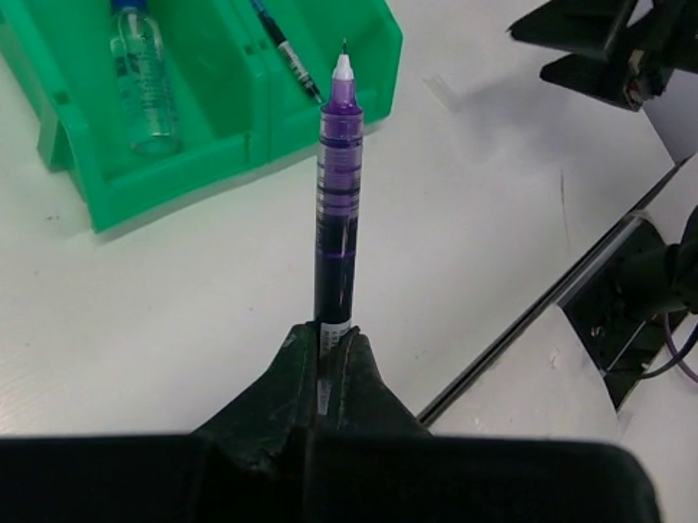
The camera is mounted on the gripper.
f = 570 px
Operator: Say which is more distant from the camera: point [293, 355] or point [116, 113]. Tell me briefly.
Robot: Of point [293, 355] and point [116, 113], the camera is farther from point [116, 113].
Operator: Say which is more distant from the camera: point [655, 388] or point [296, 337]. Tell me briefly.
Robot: Of point [655, 388] and point [296, 337], the camera is farther from point [655, 388].
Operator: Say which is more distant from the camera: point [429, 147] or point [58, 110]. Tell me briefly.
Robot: Of point [429, 147] and point [58, 110], the camera is farther from point [429, 147].
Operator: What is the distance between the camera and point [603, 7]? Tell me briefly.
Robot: Relative to the camera, point [603, 7] sits at a depth of 37.1 centimetres.
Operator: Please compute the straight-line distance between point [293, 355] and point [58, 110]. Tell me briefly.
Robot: The distance from point [293, 355] to point [58, 110] is 22.0 centimetres.
